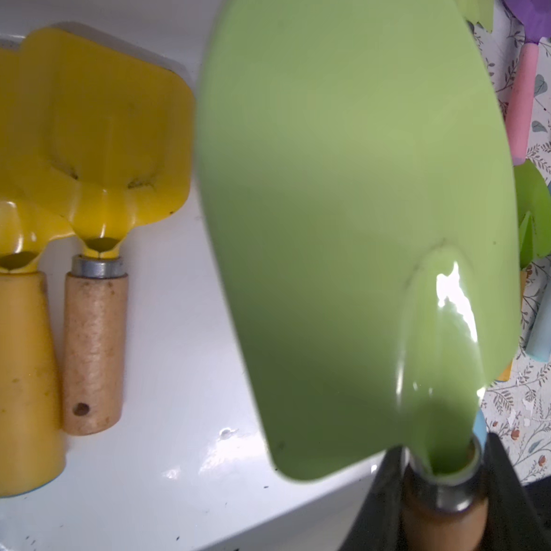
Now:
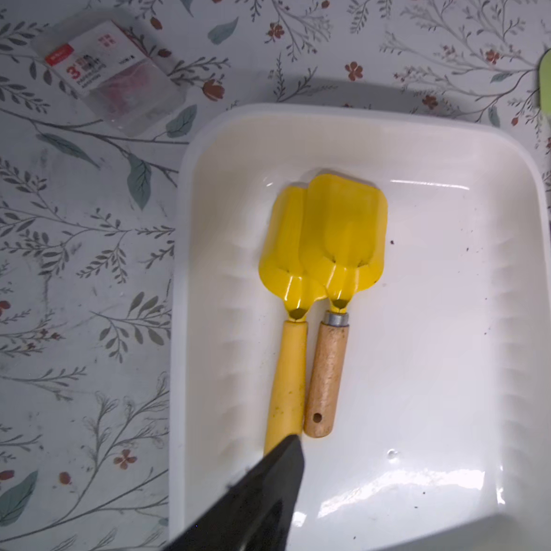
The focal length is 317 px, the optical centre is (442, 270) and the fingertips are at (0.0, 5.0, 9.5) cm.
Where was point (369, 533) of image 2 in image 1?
[199, 529]
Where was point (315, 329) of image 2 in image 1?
[60, 282]
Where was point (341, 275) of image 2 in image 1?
[97, 200]
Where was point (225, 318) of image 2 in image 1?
out of view
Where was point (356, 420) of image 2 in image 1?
[161, 397]
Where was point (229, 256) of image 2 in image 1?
out of view
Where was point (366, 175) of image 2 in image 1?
[156, 48]
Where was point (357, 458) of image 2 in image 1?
[169, 446]
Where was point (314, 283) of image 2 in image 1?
[43, 213]
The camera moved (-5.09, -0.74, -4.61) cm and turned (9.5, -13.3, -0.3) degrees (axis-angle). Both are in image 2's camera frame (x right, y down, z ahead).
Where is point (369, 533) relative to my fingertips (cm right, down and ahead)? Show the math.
Match in image 1: (199, 529)
Lens distortion: small
Corrected for the turn = (199, 529) rotated by (-9.5, 13.3, 0.3) degrees = (272, 580)
Parallax in x = 272 - 369 = -97 px
Pixels from centre = 272 - 442 = -170 px
Depth = (focal length * move right - pixels from centre * move ahead) / parallax = (317 * (-5.09) - (-170) * (-4.61)) / (-97) = (-1613.53 - 783.7) / (-97) = -2397.23 / (-97) = 24.7 cm
Right of the camera: about -5.7 cm
Down from the camera: about 19.2 cm
Offset = (right, down, depth) - fingertips = (-5.7, 19.2, 24.7) - (0.0, 5.0, 9.5) = (-5.7, 14.2, 15.2) cm
Between the fingers? no
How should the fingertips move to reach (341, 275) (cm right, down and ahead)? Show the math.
Match in image 1: (97, 200)
Lens distortion: small
Corrected for the turn = (97, 200) rotated by (-9.5, 13.3, 0.3) degrees = (232, 260)
Parallax in x = 232 - 341 = -109 px
Pixels from centre = 232 - 442 = -210 px
Depth = (focal length * move right - pixels from centre * move ahead) / parallax = (317 * (-5.09) - (-210) * (-4.61)) / (-109) = (-1613.53 - 968.1) / (-109) = -2581.63 / (-109) = 23.7 cm
Right of the camera = (x - centre x) * depth / focal length = (341 - 442) * 23.7 / 317 = -7.6 cm
Down from the camera = (y - centre y) * depth / focal length = (275 - 270) * 23.7 / 317 = 0.4 cm
Offset = (right, down, depth) - fingertips = (-7.6, 0.4, 23.7) - (0.0, 5.0, 9.5) = (-7.6, -4.6, 14.2) cm
Between the fingers? no
